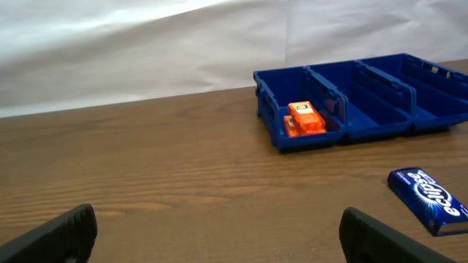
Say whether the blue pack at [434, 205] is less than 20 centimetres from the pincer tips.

nope

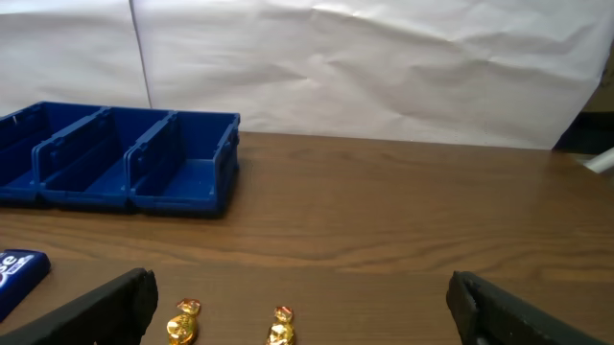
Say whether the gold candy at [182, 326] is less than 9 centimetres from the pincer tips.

nope

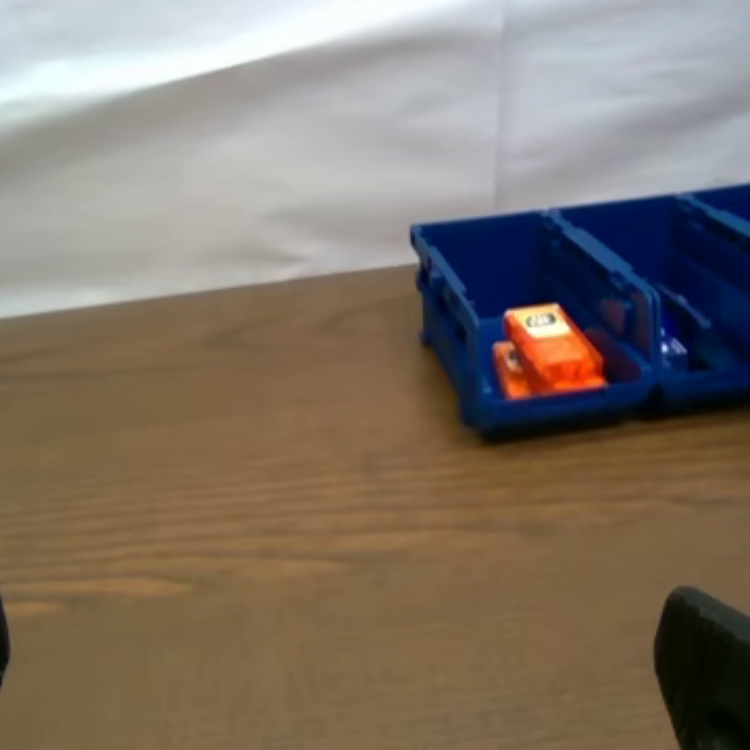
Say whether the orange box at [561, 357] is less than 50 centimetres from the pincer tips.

yep

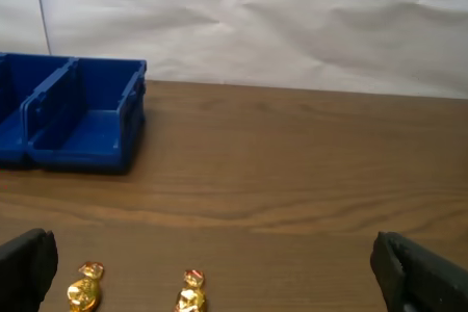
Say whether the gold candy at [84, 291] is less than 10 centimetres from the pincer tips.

nope

